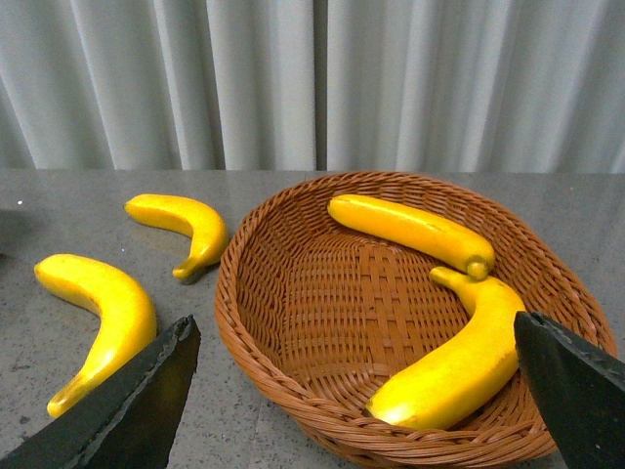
Operator: Along the gripper's pointing direction, would the banana basket at pixel x=326, y=307 lie beyond a 10 cm advance? Reply YES or NO.
Robot: YES
